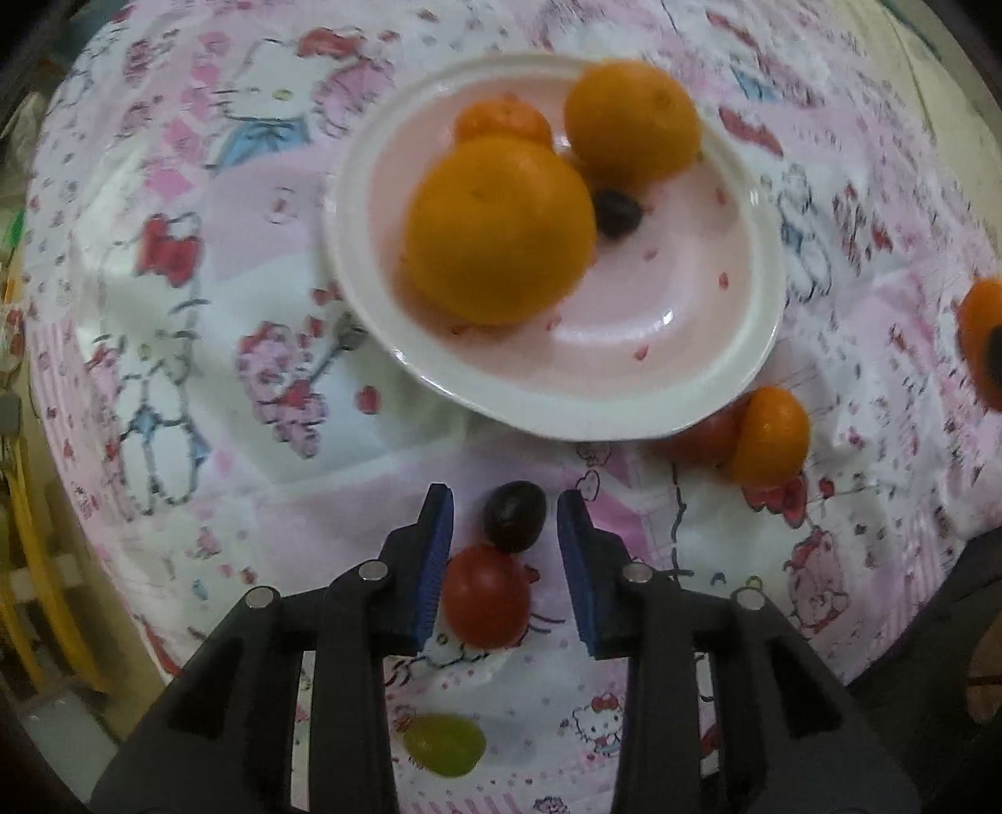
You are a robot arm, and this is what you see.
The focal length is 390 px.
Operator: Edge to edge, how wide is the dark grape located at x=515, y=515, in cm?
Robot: About 2.2 cm
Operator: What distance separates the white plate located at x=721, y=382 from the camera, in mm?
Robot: About 127 mm
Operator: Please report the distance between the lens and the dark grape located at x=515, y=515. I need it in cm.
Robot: About 12.4 cm
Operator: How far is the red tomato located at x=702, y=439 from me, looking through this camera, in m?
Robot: About 0.130 m
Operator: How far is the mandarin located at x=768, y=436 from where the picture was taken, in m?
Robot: About 0.120 m
